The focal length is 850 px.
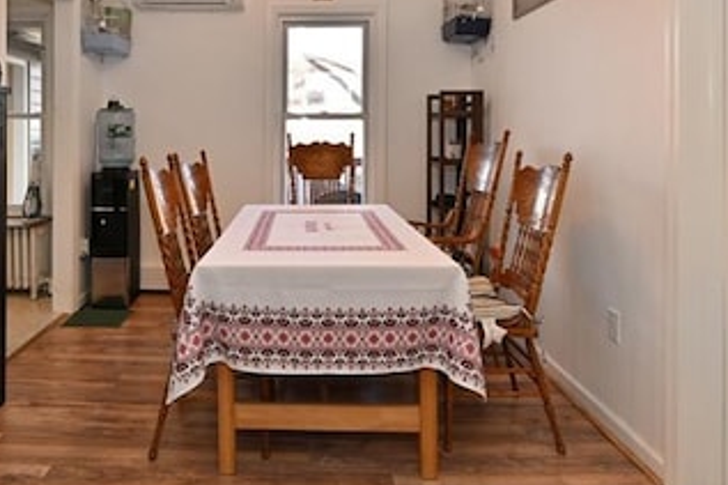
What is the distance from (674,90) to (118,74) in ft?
14.4

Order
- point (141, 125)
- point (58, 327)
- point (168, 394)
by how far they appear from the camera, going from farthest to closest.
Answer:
point (141, 125)
point (58, 327)
point (168, 394)

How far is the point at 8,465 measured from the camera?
9.25 feet

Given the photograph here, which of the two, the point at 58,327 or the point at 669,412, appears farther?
the point at 58,327

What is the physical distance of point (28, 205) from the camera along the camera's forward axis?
6.09 metres

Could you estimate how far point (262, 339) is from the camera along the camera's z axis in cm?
268

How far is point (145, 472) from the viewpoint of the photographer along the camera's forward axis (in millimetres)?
2826

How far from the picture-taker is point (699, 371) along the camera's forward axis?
279 cm

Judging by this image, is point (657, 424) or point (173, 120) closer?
point (657, 424)

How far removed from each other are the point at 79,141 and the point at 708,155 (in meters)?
4.04

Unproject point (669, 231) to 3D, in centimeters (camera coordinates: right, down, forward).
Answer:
(95, -3, 285)

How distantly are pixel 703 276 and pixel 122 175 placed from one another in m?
3.97

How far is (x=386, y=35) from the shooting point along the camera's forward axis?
6.25 meters

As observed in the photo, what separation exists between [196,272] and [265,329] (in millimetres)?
284

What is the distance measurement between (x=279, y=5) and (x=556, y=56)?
258cm

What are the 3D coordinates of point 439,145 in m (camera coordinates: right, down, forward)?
(0.51, -0.67, 6.13)

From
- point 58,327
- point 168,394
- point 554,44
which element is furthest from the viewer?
point 58,327

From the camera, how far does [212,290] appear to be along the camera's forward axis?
2663 mm

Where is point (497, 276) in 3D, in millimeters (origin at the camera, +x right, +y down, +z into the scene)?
(550, 148, 3714)

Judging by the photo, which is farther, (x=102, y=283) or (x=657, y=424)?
(x=102, y=283)

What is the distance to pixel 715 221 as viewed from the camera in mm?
2776

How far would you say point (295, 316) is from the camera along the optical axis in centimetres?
268

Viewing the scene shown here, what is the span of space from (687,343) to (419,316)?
2.73 feet
